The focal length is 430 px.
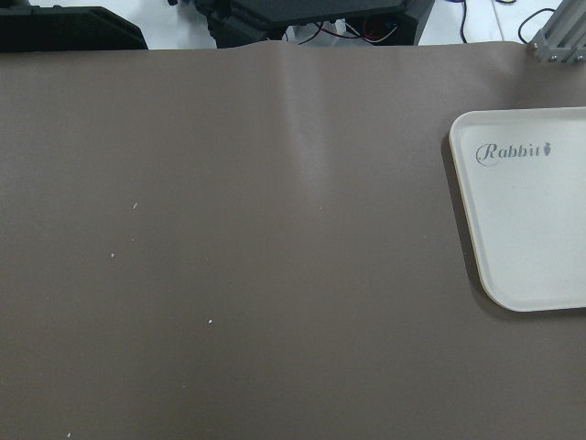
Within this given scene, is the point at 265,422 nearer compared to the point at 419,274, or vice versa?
the point at 265,422

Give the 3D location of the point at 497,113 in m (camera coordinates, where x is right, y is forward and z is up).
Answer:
(0.234, 0.487, 0.125)

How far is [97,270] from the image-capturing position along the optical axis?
1.354 feet

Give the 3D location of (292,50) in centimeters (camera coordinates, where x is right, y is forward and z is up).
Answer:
(-0.1, 51.4, 20.7)

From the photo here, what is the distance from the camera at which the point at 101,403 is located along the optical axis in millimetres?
371

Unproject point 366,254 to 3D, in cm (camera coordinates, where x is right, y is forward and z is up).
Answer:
(7.3, 42.7, -3.2)

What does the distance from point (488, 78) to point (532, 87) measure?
0.053 meters

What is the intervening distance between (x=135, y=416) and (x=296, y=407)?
0.140m

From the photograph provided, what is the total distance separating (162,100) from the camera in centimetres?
48.4

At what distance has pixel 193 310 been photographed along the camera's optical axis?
402 millimetres

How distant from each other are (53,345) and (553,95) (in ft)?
1.967

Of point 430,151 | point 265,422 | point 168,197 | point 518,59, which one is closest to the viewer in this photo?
point 265,422

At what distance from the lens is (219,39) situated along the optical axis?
0.579m

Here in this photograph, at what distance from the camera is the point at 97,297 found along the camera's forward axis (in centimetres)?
40.4

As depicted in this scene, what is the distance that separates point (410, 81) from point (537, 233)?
0.724 feet

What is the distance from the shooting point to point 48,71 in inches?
19.41

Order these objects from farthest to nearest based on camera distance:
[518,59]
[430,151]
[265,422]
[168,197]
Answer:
[518,59] → [430,151] → [168,197] → [265,422]

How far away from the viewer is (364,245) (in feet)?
1.411

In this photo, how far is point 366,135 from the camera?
1.561ft

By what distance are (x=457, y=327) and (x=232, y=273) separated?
22.1 cm

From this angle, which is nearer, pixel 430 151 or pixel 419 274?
pixel 419 274

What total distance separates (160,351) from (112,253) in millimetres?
109
